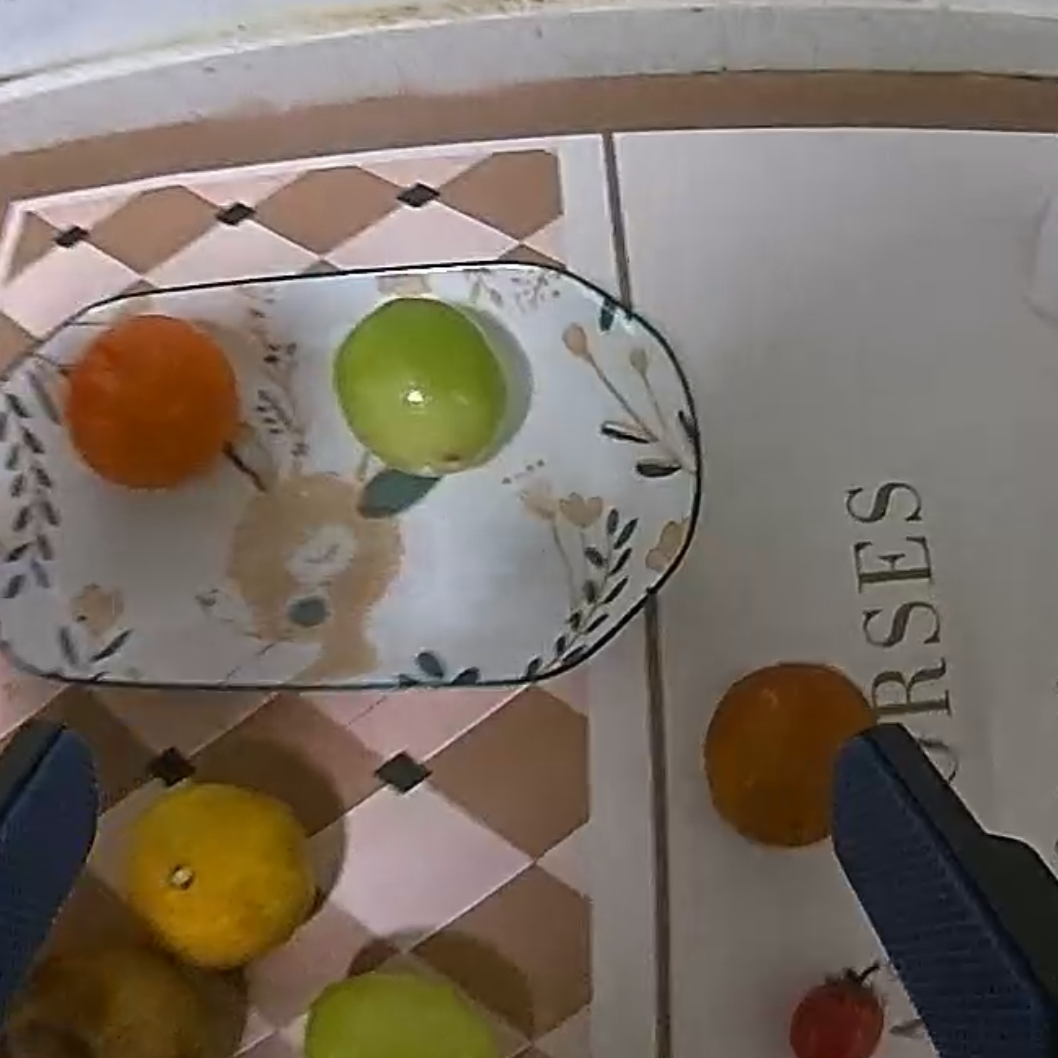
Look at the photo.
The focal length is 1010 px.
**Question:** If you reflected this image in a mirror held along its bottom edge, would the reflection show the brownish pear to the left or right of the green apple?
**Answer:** left

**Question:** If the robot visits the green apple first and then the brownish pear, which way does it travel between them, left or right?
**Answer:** left

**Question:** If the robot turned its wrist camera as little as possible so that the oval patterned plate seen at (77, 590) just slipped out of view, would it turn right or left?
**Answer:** right

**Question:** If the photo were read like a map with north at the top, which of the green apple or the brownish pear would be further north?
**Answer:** the green apple

